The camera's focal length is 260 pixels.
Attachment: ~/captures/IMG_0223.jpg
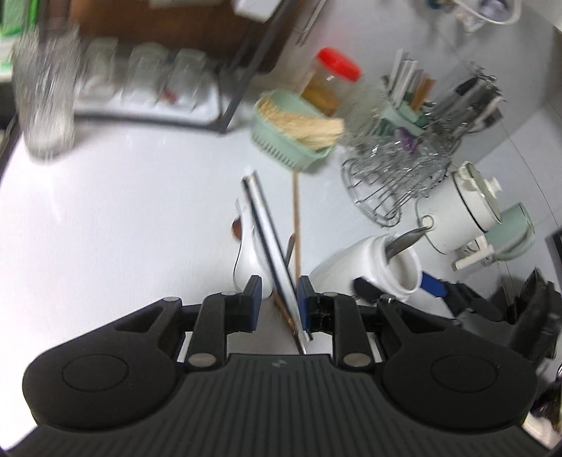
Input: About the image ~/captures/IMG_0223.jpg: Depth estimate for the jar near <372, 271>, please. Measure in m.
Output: The depth is 0.239 meters.
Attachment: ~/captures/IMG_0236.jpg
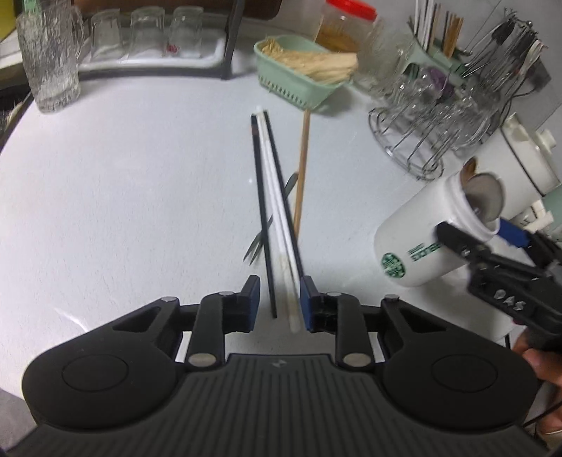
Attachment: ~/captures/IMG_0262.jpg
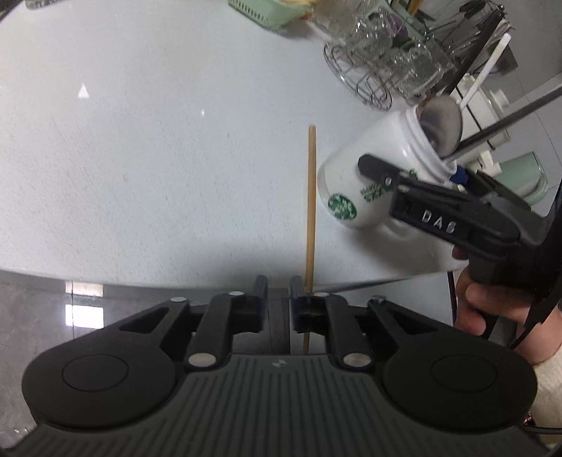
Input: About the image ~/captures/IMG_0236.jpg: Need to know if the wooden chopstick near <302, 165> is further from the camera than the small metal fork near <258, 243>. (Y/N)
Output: Y
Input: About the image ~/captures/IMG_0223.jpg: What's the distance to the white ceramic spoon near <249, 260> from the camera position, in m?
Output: That's 0.317 meters.
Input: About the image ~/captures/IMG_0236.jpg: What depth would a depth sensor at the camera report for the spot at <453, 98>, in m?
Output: Its depth is about 0.346 meters.
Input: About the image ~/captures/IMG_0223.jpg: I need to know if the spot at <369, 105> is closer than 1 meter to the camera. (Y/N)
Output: Y
